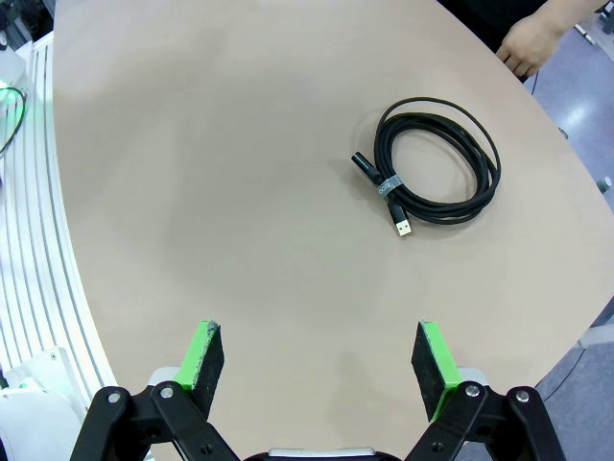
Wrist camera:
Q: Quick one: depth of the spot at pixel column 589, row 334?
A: 65.3 centimetres
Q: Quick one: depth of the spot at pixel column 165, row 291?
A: 29.3 centimetres
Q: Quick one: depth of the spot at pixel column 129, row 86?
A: 36.7 centimetres
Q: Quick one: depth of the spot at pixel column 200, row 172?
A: 33.0 centimetres
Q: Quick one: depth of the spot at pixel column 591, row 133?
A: 147.1 centimetres
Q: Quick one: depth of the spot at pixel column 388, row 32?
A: 40.2 centimetres
